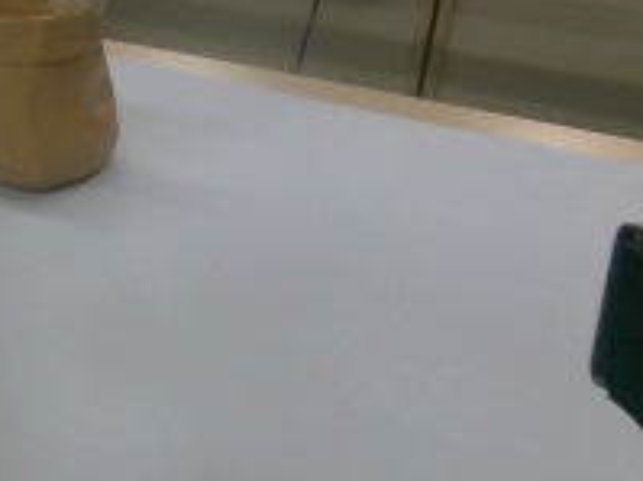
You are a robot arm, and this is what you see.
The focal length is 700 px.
The distance between the camera and point (x=389, y=372) comes out to 233 millimeters.
Measured point to point, point (x=495, y=153) and point (x=79, y=279) are 237 millimeters apart.
Looking through the camera, point (x=583, y=101) is about 1466 millimeters away.
The distance between the camera and point (x=79, y=279) comes out to 250 millimeters.
Depth-wise, of point (x=363, y=43) and point (x=495, y=153), the nearer is point (x=495, y=153).
Of point (x=82, y=37) and point (x=576, y=463), the one nearer the lens is point (x=576, y=463).
